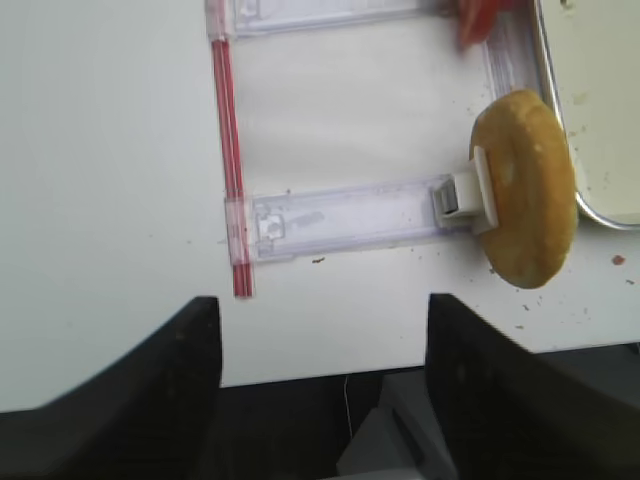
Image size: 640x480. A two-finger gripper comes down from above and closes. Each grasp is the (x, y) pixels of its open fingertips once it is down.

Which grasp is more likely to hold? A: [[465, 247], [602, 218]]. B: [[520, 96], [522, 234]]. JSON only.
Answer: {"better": "A", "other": "finger_hits_object"}

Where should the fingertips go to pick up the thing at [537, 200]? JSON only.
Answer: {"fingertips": [[461, 166], [583, 196]]}

